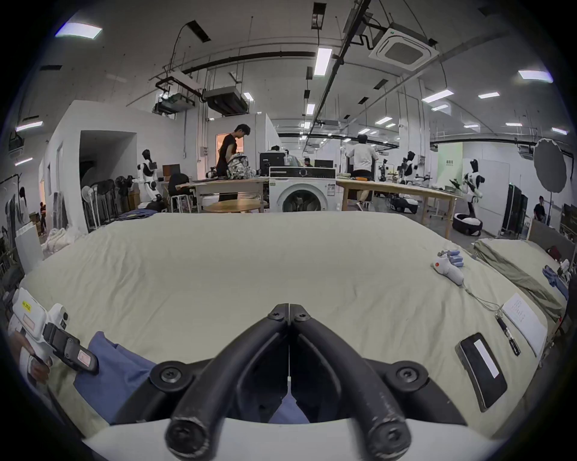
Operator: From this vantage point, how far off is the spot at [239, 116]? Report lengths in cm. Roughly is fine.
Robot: 533 centimetres.
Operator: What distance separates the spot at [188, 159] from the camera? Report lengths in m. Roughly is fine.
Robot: 5.10 metres.
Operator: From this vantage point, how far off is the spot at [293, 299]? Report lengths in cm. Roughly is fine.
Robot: 33 centimetres.
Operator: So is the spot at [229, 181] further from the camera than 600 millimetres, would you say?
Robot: Yes.
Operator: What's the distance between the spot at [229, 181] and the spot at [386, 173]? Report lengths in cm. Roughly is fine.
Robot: 625 centimetres.
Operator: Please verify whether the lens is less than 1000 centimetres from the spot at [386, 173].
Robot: Yes.
